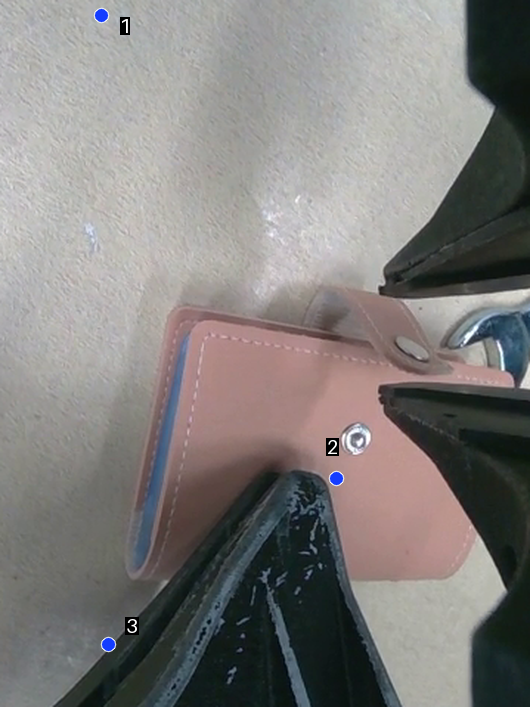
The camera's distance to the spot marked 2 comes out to eighteen centimetres.
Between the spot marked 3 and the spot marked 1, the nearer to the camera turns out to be the spot marked 1.
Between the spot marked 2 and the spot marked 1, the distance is fourteen centimetres.
